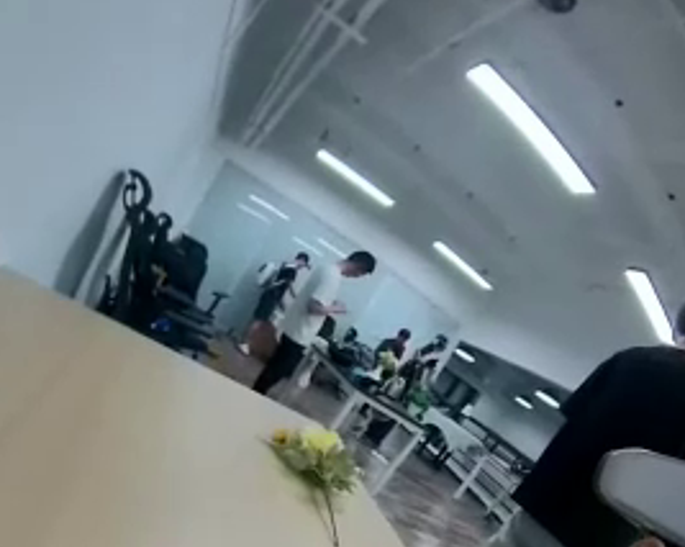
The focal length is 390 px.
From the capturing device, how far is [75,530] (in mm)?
233

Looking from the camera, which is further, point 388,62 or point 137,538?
point 388,62

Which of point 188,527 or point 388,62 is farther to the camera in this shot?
point 388,62

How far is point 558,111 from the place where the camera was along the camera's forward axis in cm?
336.3

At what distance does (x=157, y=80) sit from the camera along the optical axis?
4.533ft

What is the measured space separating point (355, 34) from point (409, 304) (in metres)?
4.169

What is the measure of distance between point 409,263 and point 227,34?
4.395m

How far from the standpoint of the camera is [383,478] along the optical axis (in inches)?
111.99

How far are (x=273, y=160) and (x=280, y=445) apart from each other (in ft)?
17.307

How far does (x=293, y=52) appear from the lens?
3.006 meters

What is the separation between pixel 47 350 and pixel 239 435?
0.389 metres

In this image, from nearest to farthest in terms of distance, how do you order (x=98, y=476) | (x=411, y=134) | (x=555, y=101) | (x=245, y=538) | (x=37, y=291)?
(x=98, y=476)
(x=245, y=538)
(x=37, y=291)
(x=555, y=101)
(x=411, y=134)

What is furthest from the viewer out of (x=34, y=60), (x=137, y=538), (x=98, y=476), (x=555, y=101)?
(x=555, y=101)

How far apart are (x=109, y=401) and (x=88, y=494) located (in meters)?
0.225

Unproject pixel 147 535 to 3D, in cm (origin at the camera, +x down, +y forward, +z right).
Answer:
(25.3, 28.7, -18.4)

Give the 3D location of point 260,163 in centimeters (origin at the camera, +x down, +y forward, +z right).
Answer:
(-157.3, 550.6, -109.0)

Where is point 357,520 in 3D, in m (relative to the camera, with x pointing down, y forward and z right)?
(0.440, 0.623, 0.048)

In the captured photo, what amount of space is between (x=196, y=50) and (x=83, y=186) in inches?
36.83

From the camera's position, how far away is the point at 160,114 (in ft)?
5.596

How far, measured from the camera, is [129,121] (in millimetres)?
1307

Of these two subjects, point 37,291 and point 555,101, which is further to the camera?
point 555,101

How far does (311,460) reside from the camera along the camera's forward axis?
657 mm

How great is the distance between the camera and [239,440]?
653 mm
